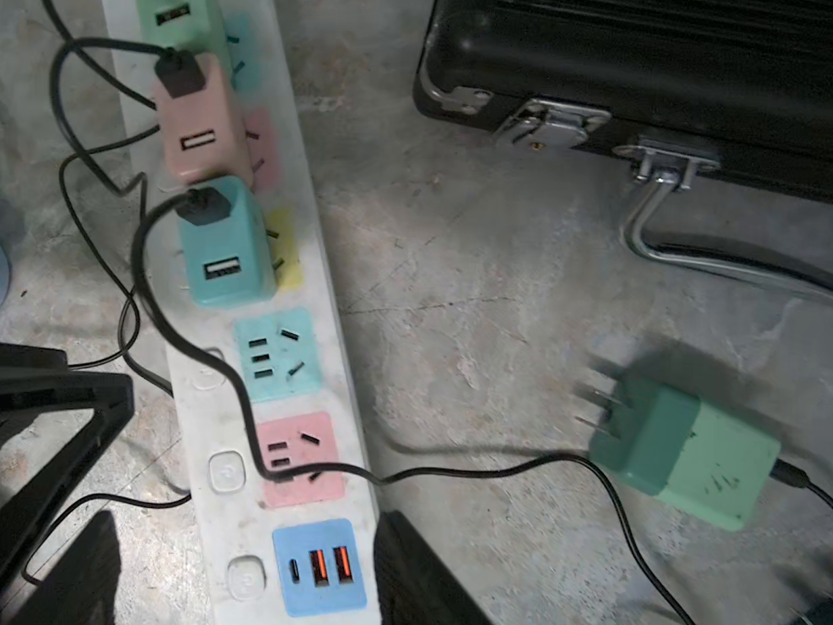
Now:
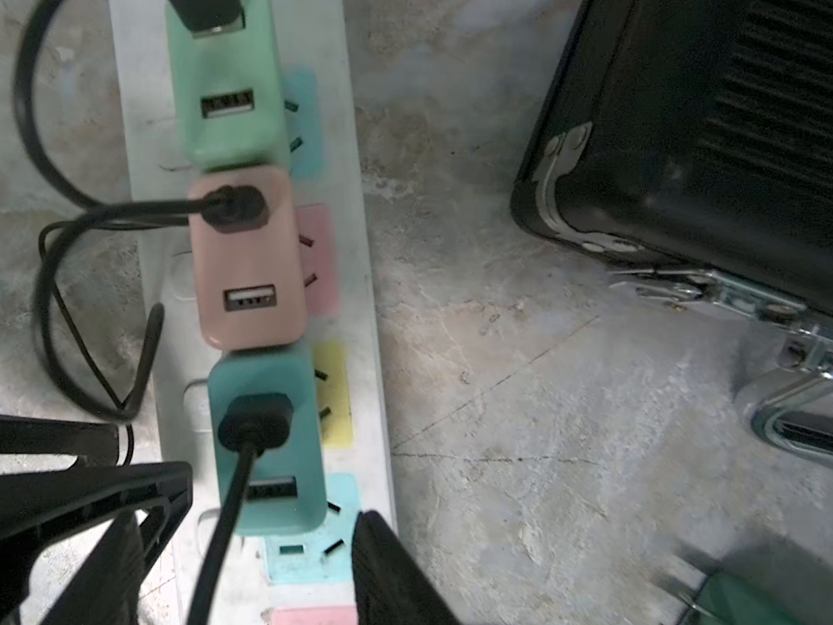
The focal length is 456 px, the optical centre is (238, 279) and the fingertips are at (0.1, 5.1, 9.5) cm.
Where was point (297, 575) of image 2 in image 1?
[269, 393]
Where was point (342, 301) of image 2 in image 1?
[283, 175]
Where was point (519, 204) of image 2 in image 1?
[416, 93]
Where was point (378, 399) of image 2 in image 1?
[320, 248]
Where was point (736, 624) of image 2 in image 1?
[634, 404]
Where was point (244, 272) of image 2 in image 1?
[192, 124]
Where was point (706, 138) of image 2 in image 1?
out of view
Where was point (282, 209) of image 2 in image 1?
[213, 75]
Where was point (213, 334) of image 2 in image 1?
[173, 167]
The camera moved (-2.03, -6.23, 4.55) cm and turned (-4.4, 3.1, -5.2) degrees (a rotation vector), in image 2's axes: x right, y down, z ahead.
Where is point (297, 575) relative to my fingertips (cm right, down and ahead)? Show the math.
In image 1: (269, 393)
Lens distortion: small
With the camera's turn undone = (269, 393) rotated by (4.4, -3.1, 5.2) degrees = (235, 357)
Parallax in y = 357 - 575 = -218 px
Pixels from centre = 357 - 279 = 78 px
Depth = (focal length * move down - pixels from centre * move ahead) / parallax = (456 * (-6.23) - 78 * 4.55) / (-218) = (-2840.88 - 354.9) / (-218) = -3195.78 / (-218) = 14.7 cm
Right of the camera ≈ 1.9 cm
Down from the camera ≈ 8.9 cm
Offset = (right, down, depth) - fingertips = (1.9, 8.9, 14.7) - (0.1, 5.1, 9.5) = (1.8, 3.8, 5.2) cm
Would the fingertips close on that exact spot? no
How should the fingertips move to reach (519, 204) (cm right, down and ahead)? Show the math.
In image 1: (416, 93)
Lens distortion: small, but non-square pixels can throw off triangulation
Estimated depth ≈ 15.8 cm
Right of the camera ≈ 9.7 cm
Down from the camera ≈ -2.4 cm
Offset = (right, down, depth) - fingertips = (9.7, -2.4, 15.8) - (0.1, 5.1, 9.5) = (9.6, -7.5, 6.3) cm
Would the fingertips close on that exact spot? no
